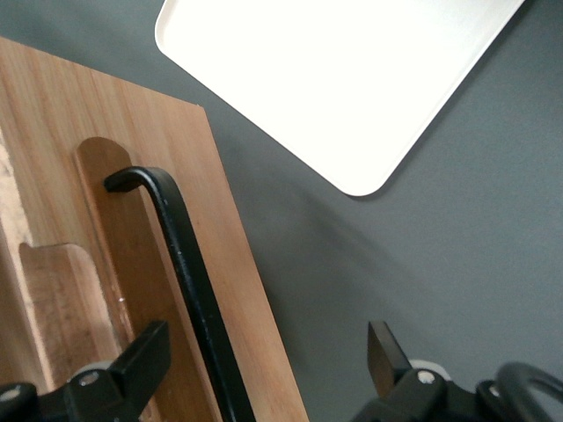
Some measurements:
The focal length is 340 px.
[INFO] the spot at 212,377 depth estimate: 13.5 cm
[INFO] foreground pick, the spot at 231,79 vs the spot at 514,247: the spot at 514,247
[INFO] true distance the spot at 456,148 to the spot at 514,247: 11.0 cm
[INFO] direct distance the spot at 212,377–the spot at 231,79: 38.0 cm
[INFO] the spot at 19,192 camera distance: 13.3 cm
